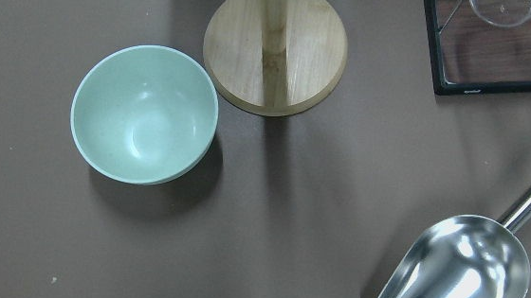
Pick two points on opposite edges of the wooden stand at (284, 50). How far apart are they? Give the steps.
Actual span ≈ 14.7 cm
Edges: (204, 50), (346, 50)
Apparent span = 346 - 204 = 142 px
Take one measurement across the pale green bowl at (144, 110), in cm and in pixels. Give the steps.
Actual span ≈ 13.3 cm
Edges: (71, 114), (217, 114)
Apparent span = 217 - 71 = 146 px
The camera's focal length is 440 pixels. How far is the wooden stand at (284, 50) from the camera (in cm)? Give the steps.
Distance = focal length · actual span / apparent span = 440 · 14.7 / 142 = 45.5 cm
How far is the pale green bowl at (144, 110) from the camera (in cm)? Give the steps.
Distance = focal length · actual span / apparent span = 440 · 13.3 / 146 = 40.1 cm
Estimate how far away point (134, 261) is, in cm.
42.5
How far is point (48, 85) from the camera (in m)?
0.466
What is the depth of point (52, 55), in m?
0.473
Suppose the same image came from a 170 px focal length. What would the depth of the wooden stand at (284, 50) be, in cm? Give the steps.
Distance = focal length · actual span / apparent span = 170 · 14.7 / 142 = 17.6 cm
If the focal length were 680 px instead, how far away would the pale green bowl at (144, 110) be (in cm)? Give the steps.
Distance = focal length · actual span / apparent span = 680 · 13.3 / 146 = 61.9 cm
